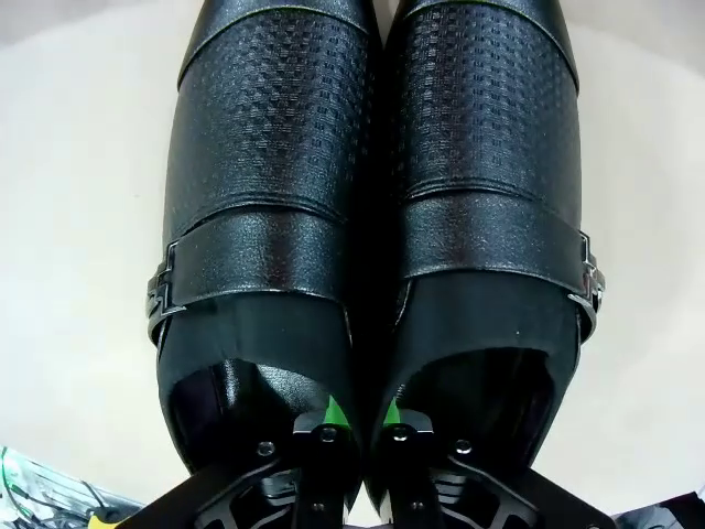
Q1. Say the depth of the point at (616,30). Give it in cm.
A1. Roughly 13.9 cm.

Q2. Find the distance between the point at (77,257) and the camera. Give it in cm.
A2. Roughly 18.6 cm.

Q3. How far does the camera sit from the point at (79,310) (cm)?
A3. Roughly 19.6 cm.

